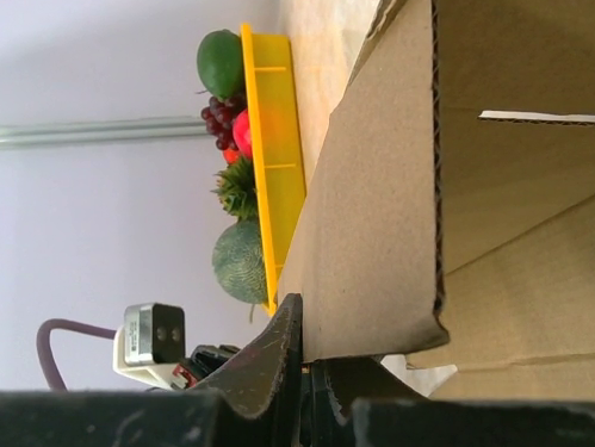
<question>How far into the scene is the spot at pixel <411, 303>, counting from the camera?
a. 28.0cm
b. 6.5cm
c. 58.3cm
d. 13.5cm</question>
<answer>b</answer>
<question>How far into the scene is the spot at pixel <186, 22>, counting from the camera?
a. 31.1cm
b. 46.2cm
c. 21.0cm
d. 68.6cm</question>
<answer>d</answer>
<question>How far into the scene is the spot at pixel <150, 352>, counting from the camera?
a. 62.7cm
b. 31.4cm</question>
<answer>b</answer>
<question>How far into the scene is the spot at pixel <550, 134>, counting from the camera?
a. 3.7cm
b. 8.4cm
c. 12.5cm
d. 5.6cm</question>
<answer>c</answer>
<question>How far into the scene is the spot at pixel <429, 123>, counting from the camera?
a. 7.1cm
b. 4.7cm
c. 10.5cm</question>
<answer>a</answer>
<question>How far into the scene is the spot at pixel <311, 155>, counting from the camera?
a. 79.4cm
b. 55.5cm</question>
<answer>b</answer>
